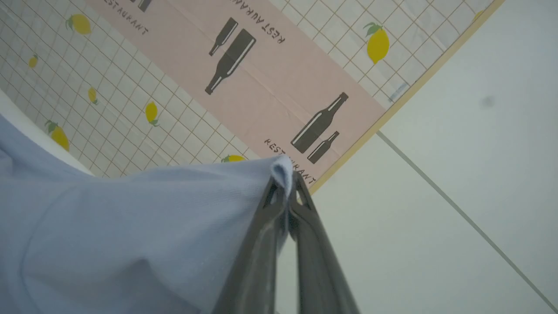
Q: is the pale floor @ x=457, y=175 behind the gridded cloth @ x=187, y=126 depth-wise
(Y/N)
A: Y
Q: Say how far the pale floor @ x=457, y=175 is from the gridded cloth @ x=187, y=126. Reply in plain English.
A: About 859 mm.
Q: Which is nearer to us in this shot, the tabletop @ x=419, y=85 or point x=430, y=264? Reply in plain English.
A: Should be the tabletop @ x=419, y=85.
